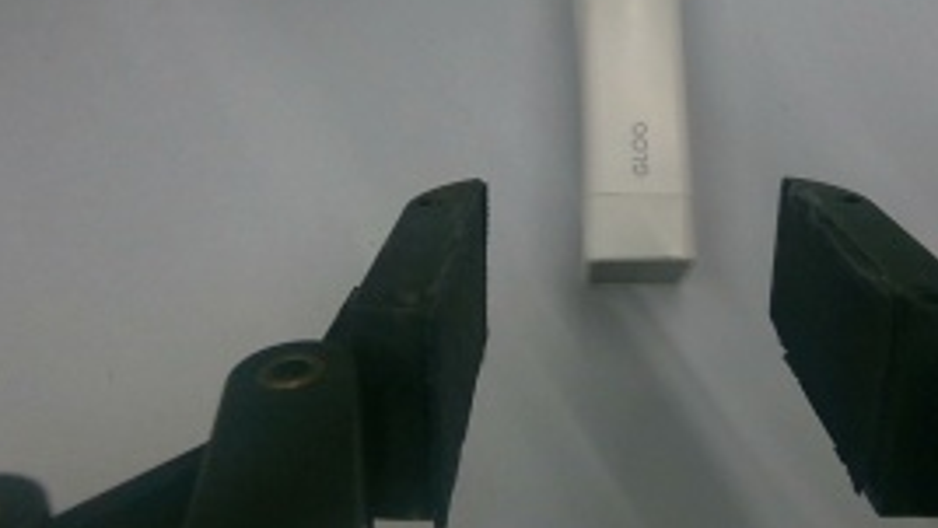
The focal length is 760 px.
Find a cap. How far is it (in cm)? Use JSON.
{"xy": [638, 229], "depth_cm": 12.8}
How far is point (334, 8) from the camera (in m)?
0.171
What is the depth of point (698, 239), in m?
0.149
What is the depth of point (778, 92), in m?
0.161
